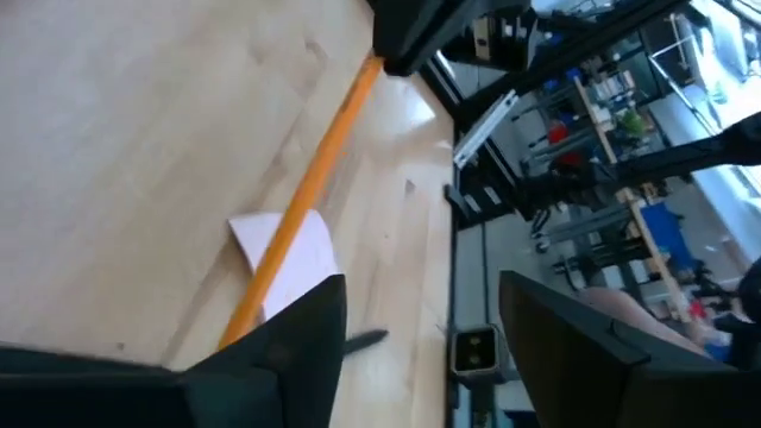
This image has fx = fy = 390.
the pencil at <302, 203> separation from fingertips (millimetres)	51
